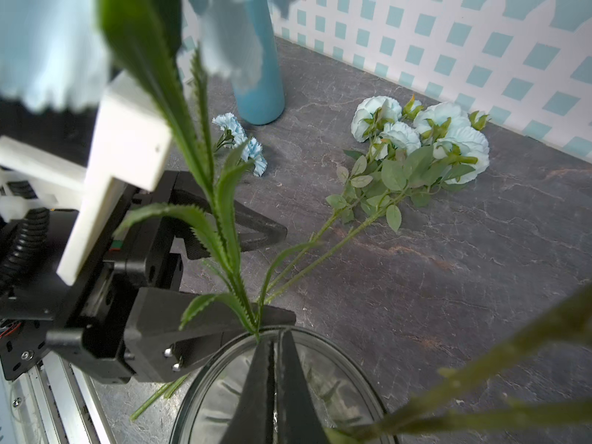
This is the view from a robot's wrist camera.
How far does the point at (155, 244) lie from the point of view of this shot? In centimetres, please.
12.1 centimetres

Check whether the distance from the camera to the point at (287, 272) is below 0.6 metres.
yes

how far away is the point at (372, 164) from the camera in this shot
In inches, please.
15.8 inches

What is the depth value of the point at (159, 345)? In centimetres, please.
10.2 centimetres

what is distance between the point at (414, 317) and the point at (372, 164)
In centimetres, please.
21.0 centimetres

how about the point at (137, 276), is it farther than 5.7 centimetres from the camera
yes

